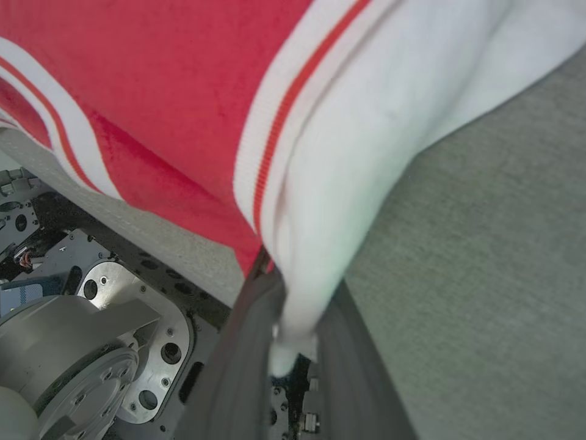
Depth of the surface at column 30, row 286 from the viewer? A rough figure will do. Reply in plain English.
Answer:
The surface at column 30, row 286 is at a depth of 38 cm.
For this photo, is the surface at column 177, row 289 or the surface at column 386, row 303 closer to the camera? Reply in plain English.
Answer:
Checking the surface at column 177, row 289 against the surface at column 386, row 303, the one with less depth is the surface at column 386, row 303.
What distance is the surface at column 40, row 212 from the camera at? A rough figure will do. Reply in plain English.
Answer:
The surface at column 40, row 212 lies at roughly 40 cm from the camera.
What's the distance to the surface at column 550, row 108 from the camera position? A rough figure will do. Reply in plain English.
Answer:
Relative to the camera, the surface at column 550, row 108 sits at a depth of 9 cm.
